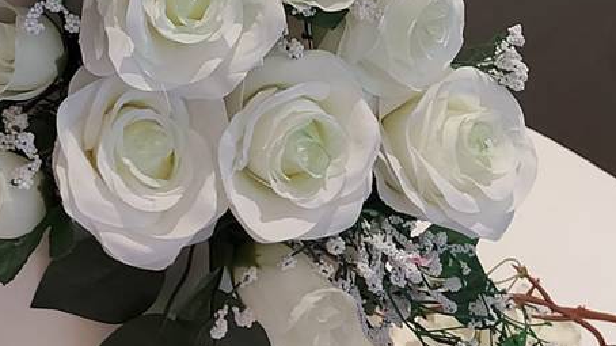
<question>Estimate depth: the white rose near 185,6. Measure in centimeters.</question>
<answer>roughly 89.6 cm</answer>
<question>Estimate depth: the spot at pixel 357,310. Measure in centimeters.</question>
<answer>roughly 98.7 cm</answer>
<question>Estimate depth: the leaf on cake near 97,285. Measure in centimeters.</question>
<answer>roughly 98.1 cm</answer>
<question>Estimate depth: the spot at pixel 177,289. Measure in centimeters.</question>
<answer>roughly 99.1 cm</answer>
